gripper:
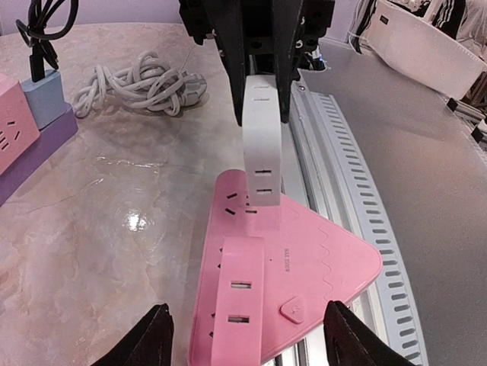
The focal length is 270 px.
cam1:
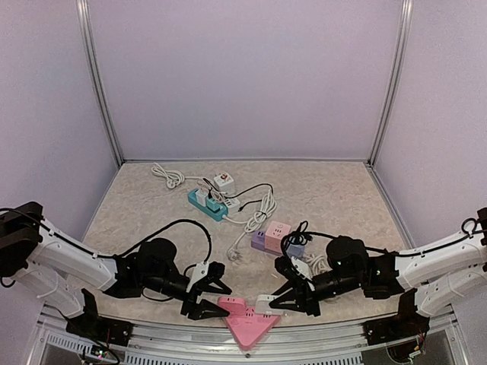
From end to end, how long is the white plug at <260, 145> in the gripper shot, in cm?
6.7
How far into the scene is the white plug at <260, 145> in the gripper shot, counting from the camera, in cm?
11.3
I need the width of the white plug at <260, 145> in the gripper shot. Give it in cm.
1.6
